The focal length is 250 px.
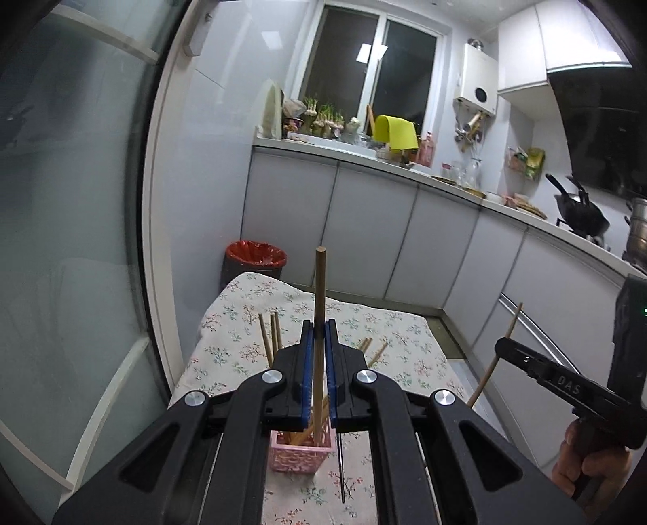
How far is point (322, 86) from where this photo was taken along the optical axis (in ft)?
4.720

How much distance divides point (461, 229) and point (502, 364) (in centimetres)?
71.8

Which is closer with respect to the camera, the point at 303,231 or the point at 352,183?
the point at 352,183

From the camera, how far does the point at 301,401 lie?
0.071 m

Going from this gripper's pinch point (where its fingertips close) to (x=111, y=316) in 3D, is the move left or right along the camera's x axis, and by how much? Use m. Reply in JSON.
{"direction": "left", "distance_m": 0.240}

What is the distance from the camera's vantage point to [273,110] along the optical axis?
1.004 meters

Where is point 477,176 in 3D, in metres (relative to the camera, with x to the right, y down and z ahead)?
(1.114, -0.635, 1.408)

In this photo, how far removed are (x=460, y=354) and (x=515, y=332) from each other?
401mm

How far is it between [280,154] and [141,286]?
93.5 centimetres

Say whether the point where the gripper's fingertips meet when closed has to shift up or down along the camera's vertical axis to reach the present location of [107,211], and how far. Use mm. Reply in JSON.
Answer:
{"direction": "up", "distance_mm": 92}

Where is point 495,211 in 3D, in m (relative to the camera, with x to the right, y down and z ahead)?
(0.862, -0.275, 0.976)

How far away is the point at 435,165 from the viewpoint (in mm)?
1529

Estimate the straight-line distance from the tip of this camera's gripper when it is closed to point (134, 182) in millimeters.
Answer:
251

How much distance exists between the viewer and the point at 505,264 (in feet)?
2.896

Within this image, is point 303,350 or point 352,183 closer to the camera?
point 303,350

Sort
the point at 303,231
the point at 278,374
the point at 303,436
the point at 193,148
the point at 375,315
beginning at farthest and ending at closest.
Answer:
the point at 303,231 → the point at 375,315 → the point at 193,148 → the point at 303,436 → the point at 278,374

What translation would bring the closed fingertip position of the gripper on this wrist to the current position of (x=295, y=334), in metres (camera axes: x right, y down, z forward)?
(-0.054, 0.123, 0.436)

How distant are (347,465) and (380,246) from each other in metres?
1.025

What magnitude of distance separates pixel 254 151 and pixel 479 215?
1182 mm

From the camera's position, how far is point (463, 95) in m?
1.164

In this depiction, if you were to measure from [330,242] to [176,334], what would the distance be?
902 mm

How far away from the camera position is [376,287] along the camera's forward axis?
128.9 cm

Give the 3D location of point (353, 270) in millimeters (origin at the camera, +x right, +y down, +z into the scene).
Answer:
(172, 17, 1249)

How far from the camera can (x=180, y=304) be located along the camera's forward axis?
63.2 cm

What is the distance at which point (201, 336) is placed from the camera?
0.449m

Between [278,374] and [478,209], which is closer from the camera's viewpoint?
[278,374]

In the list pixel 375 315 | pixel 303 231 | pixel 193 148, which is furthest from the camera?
pixel 303 231
